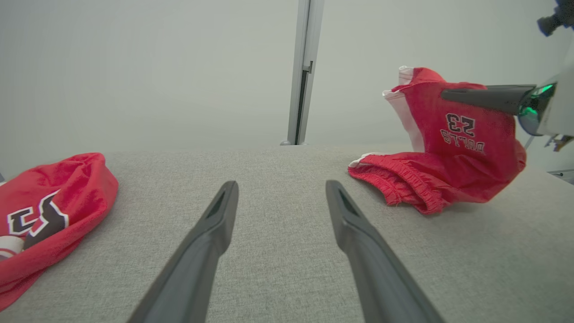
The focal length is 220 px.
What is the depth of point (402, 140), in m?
0.84
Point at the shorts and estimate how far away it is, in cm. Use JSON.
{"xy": [462, 152], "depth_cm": 26.6}
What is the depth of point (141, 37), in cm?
54.9
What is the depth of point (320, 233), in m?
0.24
